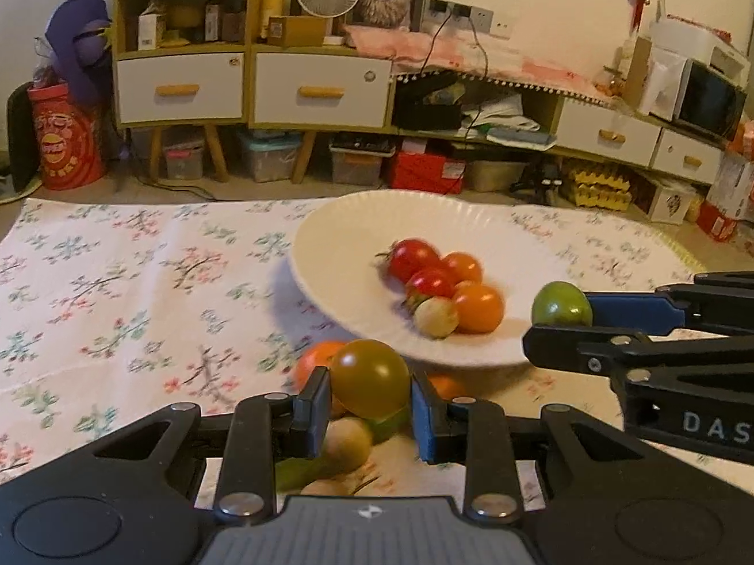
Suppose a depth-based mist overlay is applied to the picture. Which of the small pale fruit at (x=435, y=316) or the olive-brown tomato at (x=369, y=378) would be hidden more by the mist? The small pale fruit.
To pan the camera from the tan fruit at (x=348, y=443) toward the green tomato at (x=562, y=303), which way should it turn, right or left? Right.
